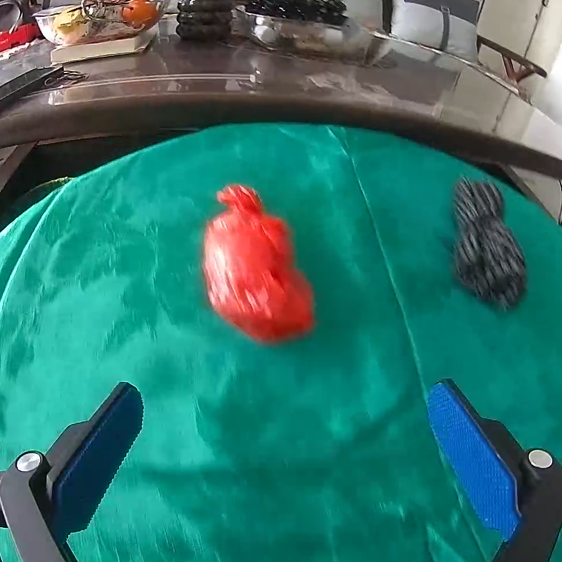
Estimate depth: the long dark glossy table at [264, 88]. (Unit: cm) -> 34
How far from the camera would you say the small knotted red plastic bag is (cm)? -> 17
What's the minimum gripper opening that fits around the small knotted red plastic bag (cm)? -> 5
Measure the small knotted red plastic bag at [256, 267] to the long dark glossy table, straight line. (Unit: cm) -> 27
